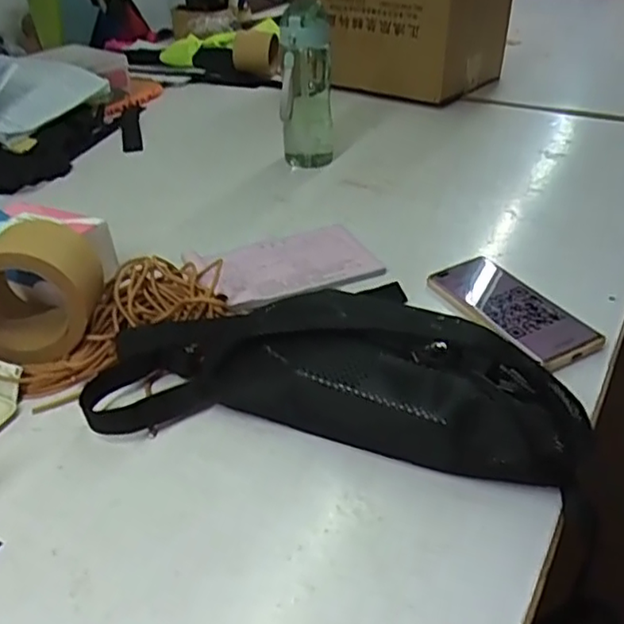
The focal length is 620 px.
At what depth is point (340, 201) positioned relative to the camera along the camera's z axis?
0.824 metres

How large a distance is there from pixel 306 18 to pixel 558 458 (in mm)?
619

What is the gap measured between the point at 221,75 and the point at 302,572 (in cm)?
112.4

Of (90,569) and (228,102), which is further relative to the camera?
(228,102)

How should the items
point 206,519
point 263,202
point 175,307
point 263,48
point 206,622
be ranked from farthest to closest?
1. point 263,48
2. point 263,202
3. point 175,307
4. point 206,519
5. point 206,622

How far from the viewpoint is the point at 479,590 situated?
0.376 m

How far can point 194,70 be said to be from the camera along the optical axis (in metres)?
1.284

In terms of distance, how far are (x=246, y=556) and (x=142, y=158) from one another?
705 mm

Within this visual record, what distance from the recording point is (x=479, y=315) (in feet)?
1.895

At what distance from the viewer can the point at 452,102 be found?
1096 millimetres

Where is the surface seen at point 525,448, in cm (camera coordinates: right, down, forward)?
(13.9, 8.9, 40.5)

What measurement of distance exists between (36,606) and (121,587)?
0.049 m

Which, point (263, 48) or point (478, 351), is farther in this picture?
point (263, 48)

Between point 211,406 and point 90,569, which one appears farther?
point 211,406

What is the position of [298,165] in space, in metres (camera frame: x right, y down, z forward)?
(-0.020, -0.211, 0.893)

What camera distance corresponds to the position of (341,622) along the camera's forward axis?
0.363m

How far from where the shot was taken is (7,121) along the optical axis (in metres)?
0.917

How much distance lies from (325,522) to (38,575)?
0.600ft

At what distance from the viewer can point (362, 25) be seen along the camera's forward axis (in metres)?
1.080

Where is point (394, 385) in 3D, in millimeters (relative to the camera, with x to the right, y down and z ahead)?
(61, 54, 461)

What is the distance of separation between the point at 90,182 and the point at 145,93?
351 millimetres

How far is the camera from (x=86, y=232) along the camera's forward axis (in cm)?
62.9

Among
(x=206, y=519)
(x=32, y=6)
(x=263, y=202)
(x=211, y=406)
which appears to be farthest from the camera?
(x=32, y=6)
